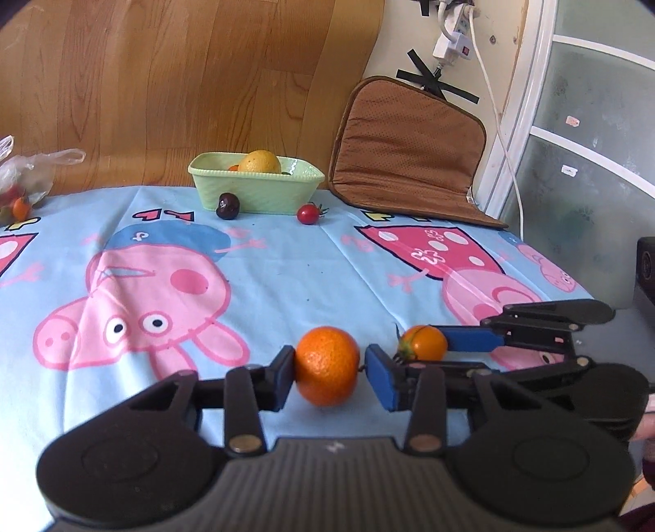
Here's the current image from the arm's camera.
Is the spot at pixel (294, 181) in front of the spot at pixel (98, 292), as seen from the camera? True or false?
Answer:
false
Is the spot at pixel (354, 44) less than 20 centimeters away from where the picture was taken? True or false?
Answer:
false
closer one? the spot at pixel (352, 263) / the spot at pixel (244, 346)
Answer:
the spot at pixel (244, 346)
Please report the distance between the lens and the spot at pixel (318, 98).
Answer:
45.8 centimeters
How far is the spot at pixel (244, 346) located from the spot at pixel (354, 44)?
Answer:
49.2 centimeters
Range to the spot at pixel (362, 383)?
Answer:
17.8 centimeters
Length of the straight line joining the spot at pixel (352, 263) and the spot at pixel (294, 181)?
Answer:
12.7 centimeters
